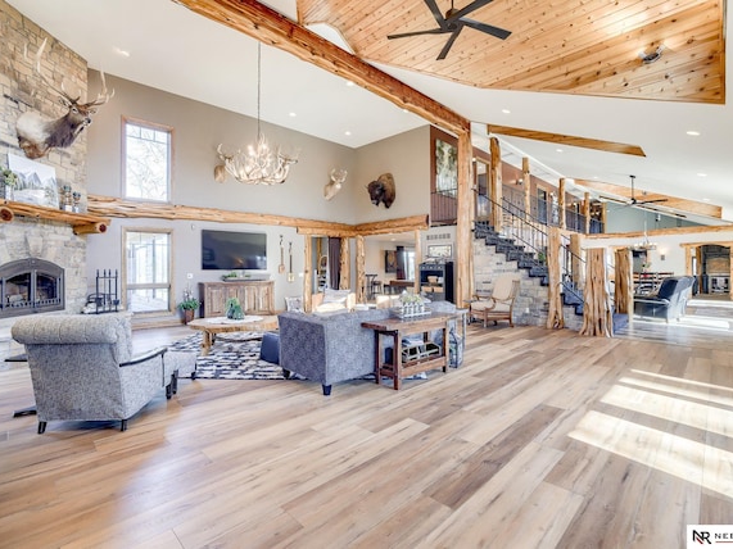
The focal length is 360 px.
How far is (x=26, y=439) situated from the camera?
2.70 m

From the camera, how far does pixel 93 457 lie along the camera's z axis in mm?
2435

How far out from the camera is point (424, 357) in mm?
4187

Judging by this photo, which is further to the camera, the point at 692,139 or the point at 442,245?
the point at 442,245

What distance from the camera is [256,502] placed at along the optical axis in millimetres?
1945

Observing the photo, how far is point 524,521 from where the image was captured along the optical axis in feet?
5.84

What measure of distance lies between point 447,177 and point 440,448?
30.7 ft

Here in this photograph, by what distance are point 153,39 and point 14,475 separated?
665 centimetres

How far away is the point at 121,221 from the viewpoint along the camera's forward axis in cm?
761

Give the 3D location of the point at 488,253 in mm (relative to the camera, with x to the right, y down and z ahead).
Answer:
(2941, -510, 8732)

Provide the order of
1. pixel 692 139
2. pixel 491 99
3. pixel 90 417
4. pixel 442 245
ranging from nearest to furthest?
pixel 90 417 → pixel 692 139 → pixel 491 99 → pixel 442 245

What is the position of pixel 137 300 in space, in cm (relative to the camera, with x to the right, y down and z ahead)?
(-491, 57, 785)

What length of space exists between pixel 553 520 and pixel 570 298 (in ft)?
21.3

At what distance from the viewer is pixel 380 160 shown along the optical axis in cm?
1122

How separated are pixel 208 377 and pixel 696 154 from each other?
7704mm

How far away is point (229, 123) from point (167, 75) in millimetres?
1869

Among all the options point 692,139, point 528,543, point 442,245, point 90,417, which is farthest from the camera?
point 442,245

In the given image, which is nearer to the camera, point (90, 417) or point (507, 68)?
point (90, 417)

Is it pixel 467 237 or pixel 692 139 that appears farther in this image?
pixel 467 237

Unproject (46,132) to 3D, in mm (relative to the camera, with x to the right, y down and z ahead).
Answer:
(-4758, -2114, 5447)

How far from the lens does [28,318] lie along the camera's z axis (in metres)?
2.56

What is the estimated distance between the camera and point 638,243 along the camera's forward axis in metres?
15.7

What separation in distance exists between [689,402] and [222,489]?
4051 mm
